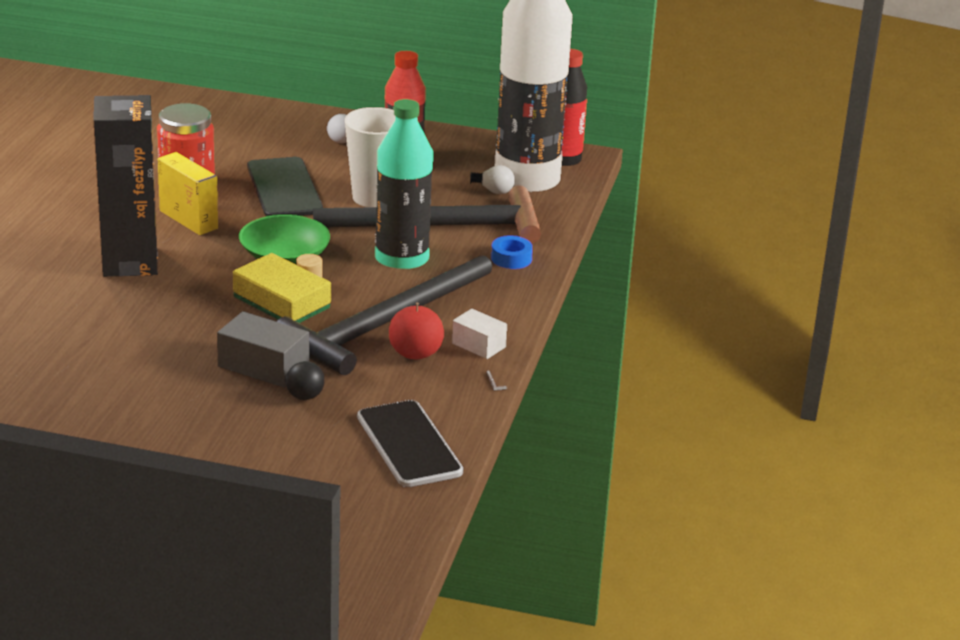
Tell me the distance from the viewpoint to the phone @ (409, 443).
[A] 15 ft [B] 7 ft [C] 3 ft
[B]
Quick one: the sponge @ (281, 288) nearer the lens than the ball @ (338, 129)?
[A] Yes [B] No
[A]
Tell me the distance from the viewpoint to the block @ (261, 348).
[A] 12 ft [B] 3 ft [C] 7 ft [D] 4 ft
[C]
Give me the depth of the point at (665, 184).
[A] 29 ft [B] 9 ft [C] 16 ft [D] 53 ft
[C]
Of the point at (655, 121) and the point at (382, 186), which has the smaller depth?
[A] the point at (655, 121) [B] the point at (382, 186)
[B]
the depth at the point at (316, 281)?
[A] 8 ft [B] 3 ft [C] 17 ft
[A]
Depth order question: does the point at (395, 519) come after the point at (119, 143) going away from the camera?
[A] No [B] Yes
[A]
